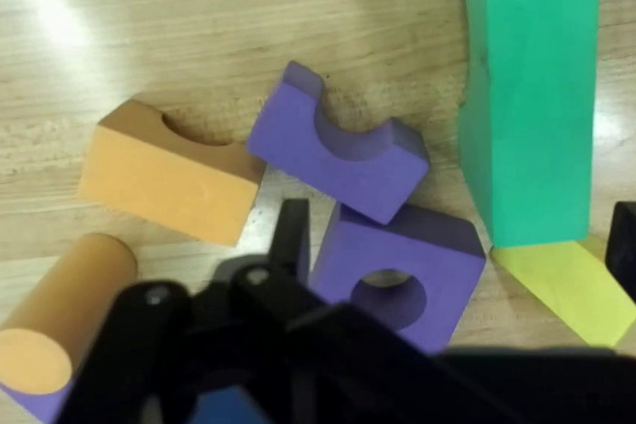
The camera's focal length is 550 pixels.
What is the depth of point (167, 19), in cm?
25.6
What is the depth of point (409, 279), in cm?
31.4
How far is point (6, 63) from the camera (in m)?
0.265
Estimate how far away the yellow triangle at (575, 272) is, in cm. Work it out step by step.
True size ≈ 3.7 cm
Edge pixels: (546, 306), (592, 253)
Size in pixels = sqrt((592 - 546)^2 + (306 - 253)^2) = 70 px
Depth = focal length * true size / size in pixels = 550 * 3.7 / 70 = 29.1 cm
